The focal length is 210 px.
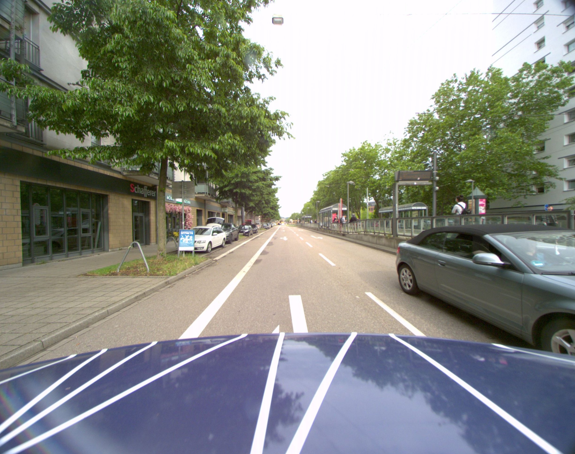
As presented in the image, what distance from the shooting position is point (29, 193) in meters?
7.60

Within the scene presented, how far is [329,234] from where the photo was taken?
2444 centimetres

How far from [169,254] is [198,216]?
13257 millimetres

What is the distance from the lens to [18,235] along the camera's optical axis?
22.9 feet

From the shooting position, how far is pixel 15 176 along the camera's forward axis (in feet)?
22.3

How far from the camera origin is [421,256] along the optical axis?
3996 mm

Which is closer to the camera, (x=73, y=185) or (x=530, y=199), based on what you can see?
(x=73, y=185)

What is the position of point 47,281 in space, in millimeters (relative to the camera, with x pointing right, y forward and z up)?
(-6872, 5905, -1555)

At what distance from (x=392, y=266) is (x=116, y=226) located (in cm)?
1349

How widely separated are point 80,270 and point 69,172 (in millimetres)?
4334

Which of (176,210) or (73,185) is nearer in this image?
(73,185)

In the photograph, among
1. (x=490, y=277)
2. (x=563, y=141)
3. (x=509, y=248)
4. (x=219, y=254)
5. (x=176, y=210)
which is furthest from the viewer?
(x=563, y=141)

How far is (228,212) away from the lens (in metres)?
34.1

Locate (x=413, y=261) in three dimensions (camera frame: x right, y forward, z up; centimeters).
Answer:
(234, 403, -65)

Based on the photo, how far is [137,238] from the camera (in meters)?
14.9

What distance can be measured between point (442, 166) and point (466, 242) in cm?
3662

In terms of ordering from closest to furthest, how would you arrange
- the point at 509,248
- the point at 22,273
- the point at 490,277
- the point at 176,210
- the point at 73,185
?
1. the point at 490,277
2. the point at 509,248
3. the point at 22,273
4. the point at 73,185
5. the point at 176,210

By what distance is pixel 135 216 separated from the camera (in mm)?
13226

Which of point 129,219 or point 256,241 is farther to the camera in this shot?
point 256,241

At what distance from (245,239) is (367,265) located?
15783 mm

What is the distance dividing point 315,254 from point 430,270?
7434 mm

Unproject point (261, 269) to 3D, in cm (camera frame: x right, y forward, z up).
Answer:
(-100, 790, -159)

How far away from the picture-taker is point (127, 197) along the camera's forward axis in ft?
39.4
